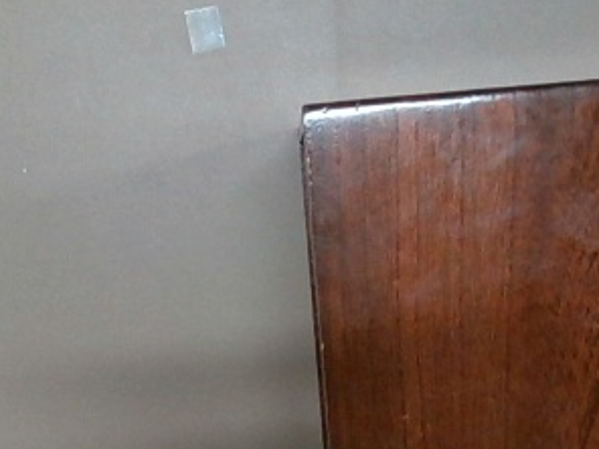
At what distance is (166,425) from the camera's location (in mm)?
585

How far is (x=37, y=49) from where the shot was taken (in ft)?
1.852

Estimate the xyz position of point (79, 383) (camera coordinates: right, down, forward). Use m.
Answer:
(-0.167, 0.121, 0.581)

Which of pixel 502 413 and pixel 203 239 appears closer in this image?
pixel 502 413

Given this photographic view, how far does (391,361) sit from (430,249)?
0.182 ft

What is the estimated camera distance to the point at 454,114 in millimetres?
364

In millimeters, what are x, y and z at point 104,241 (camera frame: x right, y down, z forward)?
(-145, 13, 575)

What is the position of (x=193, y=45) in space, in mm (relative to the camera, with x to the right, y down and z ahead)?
(-76, -126, 567)

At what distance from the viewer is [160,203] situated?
57.4cm

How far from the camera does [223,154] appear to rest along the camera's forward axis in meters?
0.572

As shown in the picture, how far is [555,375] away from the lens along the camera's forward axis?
0.374 meters

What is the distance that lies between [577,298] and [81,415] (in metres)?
0.381

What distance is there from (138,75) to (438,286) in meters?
0.300

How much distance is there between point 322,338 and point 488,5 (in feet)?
1.025

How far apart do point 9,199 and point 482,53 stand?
35.7 cm

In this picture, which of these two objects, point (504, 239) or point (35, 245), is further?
point (35, 245)

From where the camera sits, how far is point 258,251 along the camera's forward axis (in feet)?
1.894

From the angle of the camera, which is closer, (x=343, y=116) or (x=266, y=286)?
(x=343, y=116)

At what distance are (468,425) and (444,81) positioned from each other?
0.280 meters

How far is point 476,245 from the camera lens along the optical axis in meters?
0.368

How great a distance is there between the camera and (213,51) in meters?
0.568
